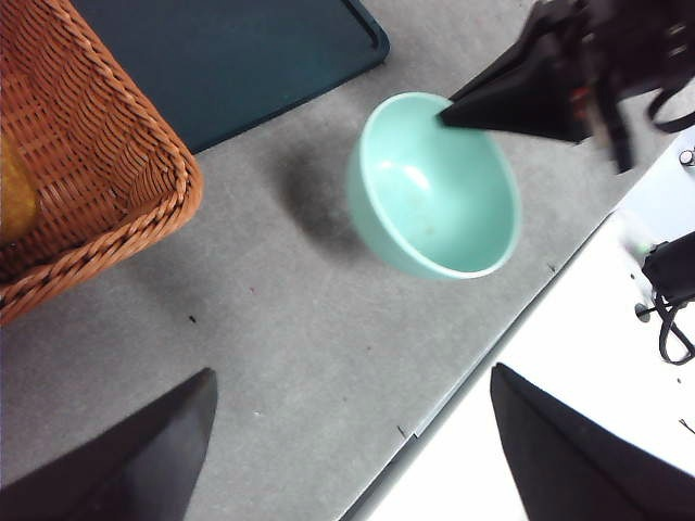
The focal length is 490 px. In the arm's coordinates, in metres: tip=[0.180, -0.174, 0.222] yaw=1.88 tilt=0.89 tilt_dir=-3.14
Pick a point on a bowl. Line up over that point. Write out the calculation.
Bowl: pixel (433, 185)
Going straight down, the gripper lands at: (239, 460)
Gap right in the image ≈ 0.117 m
Gap up in the image ≈ 0.193 m
Image right, in the arm's axes = (cos(yaw), sin(yaw)) = (cos(1.88), sin(1.88)) = (-0.304, 0.953)
Image up, in the arm's axes = (-sin(yaw), cos(yaw)) = (-0.953, -0.304)
Move = gap right · image right + gap up · image up = 0.117 · (-0.304, 0.953) + 0.193 · (-0.953, -0.304) = (-0.219, 0.053) m
New position = tip + move = (0.180, -0.174) + (-0.219, 0.053) = (-0.039, -0.121) m
Distance to move = √((-0.219)² + 0.053²) = 0.225 m
Lined up before the move (within 0.02 m)? 0.225 ≥ 0.02, so no
